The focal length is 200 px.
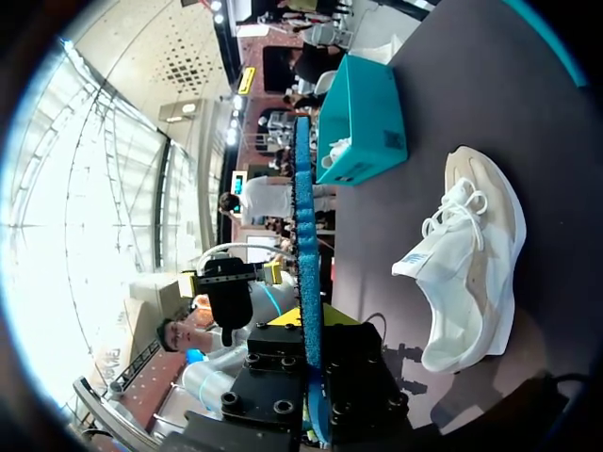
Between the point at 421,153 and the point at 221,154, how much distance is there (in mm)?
7181

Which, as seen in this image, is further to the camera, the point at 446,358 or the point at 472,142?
the point at 472,142

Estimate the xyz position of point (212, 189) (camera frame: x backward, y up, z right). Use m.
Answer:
(-6.503, 1.544, -3.781)

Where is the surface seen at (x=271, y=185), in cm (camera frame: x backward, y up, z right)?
(-206.8, 50.4, -46.8)

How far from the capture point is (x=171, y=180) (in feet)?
17.119

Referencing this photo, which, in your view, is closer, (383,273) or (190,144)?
(383,273)

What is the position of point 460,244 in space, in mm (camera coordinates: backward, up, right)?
(-148, -12, 134)

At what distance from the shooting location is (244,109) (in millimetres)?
5479

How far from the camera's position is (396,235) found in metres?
0.450

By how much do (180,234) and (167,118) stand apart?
4158mm

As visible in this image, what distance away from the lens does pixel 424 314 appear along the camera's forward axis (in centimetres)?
32.3

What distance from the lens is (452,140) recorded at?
0.252 meters

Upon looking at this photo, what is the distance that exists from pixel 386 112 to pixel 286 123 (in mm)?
4531

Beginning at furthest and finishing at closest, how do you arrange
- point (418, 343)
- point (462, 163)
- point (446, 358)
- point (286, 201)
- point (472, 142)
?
point (286, 201), point (418, 343), point (472, 142), point (462, 163), point (446, 358)

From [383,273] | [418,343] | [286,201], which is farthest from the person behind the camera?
[286,201]

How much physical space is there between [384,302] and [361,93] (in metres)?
0.521

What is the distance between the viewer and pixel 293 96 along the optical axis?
359.7cm

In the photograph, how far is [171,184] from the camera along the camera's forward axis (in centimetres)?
523.2

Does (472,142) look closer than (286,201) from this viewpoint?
Yes

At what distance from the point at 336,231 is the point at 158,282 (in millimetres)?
5889

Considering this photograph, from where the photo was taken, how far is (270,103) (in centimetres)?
558.2

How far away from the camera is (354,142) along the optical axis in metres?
0.363

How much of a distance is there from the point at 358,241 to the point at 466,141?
19.68 inches
